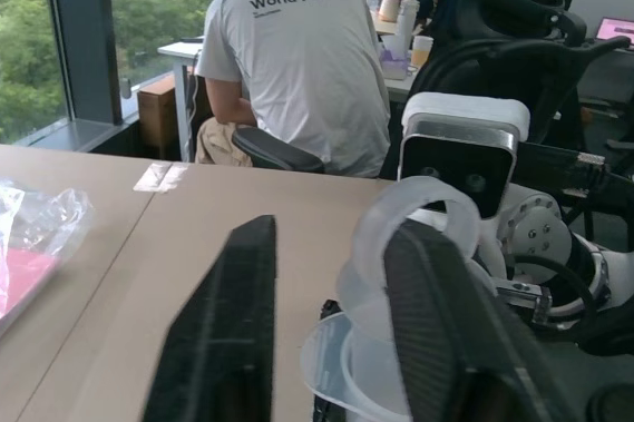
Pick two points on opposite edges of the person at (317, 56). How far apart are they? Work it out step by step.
Actual span ≈ 44.6 cm
Edges: (209, 11), (383, 84)
Span in pixels = √((383 - 209)² + (84 - 11)²) = 189 px
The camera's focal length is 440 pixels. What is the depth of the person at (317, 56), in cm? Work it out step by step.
Depth = focal length × actual span / span in pixels = 440 × 44.6 / 189 = 103.8 cm
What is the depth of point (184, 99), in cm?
133.3
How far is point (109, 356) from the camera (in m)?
0.354
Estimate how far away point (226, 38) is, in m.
1.019
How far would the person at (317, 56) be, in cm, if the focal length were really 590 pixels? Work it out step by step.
Depth = focal length × actual span / span in pixels = 590 × 44.6 / 189 = 139.2 cm
